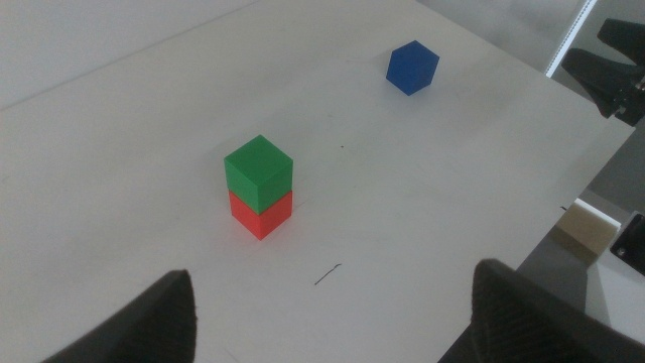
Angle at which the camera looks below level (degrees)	52°
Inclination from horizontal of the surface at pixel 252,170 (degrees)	9°
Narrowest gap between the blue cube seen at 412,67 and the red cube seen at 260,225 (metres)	0.271m
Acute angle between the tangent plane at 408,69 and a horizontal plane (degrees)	83°
